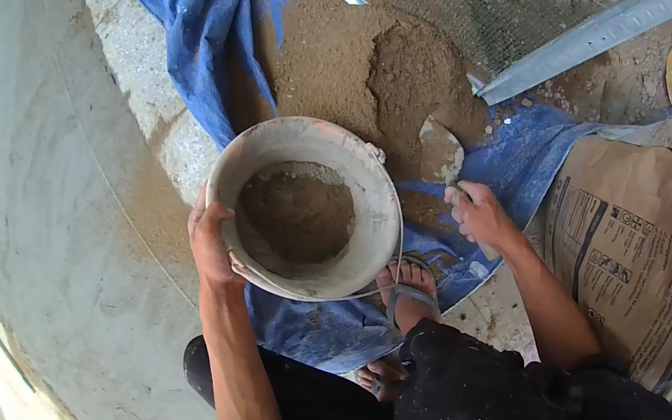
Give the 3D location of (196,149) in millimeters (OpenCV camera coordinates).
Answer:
(-278, -115, 569)

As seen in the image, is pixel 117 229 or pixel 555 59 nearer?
pixel 555 59

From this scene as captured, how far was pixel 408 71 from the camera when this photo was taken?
454mm

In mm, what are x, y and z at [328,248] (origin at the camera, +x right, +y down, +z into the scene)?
(-13, 62, 499)

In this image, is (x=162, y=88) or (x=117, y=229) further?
(x=117, y=229)

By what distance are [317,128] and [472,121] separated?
0.932ft

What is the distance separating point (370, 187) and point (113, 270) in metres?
0.679

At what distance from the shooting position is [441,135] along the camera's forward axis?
0.501 meters

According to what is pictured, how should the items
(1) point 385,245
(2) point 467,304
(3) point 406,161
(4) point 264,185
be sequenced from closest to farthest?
(1) point 385,245 < (4) point 264,185 < (3) point 406,161 < (2) point 467,304

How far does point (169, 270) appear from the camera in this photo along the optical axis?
0.626m

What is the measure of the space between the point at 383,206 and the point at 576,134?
16.03 inches

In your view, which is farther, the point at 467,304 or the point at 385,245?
the point at 467,304

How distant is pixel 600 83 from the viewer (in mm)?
442

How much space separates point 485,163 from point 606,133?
0.344 metres

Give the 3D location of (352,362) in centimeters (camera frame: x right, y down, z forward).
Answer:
(2.8, 32.3, 60.7)

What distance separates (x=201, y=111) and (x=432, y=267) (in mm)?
498

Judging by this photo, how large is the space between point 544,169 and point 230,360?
584mm

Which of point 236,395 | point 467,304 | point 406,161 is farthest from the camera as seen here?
point 467,304

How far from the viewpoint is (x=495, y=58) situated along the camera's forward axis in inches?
16.55

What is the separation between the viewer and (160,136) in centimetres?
56.7

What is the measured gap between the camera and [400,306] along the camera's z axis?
54.3cm

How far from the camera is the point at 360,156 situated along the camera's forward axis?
46.1 centimetres

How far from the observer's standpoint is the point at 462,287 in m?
0.581
